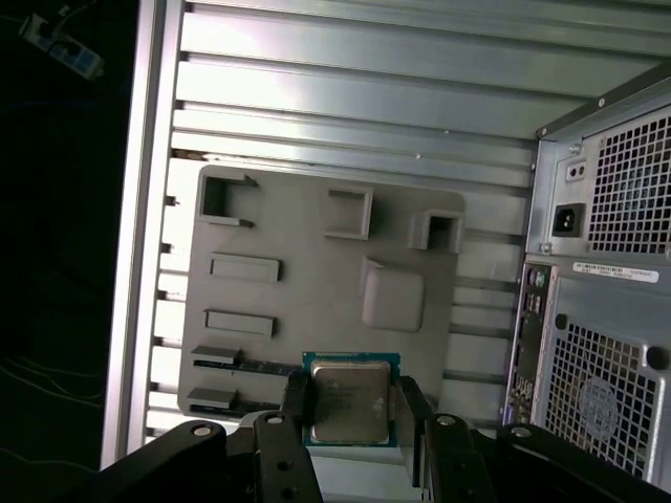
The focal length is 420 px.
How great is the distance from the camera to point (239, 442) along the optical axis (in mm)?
109

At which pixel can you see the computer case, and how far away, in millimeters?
(607, 315), 229 millimeters

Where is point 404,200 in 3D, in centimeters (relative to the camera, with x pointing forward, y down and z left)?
(33.7, -4.8, -5.7)

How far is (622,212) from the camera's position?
244 mm

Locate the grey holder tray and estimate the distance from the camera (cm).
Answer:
(305, 252), 33.9 cm

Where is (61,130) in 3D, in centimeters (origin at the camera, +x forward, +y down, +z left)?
(115.5, -36.3, 76.5)

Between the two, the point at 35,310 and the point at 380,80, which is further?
the point at 35,310

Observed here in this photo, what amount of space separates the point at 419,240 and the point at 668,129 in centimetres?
15.5

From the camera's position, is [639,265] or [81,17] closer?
[639,265]

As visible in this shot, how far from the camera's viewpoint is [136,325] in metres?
0.354

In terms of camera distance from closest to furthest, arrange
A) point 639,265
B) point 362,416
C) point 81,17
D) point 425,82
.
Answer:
point 362,416 → point 639,265 → point 425,82 → point 81,17

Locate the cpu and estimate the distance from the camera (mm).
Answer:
[352,386], 157 mm

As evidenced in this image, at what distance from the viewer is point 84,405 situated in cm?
121.2

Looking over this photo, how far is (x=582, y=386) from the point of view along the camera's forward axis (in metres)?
0.247

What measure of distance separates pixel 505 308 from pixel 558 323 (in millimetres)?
72

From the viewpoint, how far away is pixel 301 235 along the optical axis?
0.338m

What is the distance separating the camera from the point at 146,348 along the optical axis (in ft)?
1.154

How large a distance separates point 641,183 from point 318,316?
9.23 inches

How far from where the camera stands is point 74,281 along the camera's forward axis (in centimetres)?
118.5

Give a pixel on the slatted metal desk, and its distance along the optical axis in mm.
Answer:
[367, 94], 339 mm

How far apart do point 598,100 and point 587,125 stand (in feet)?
0.080
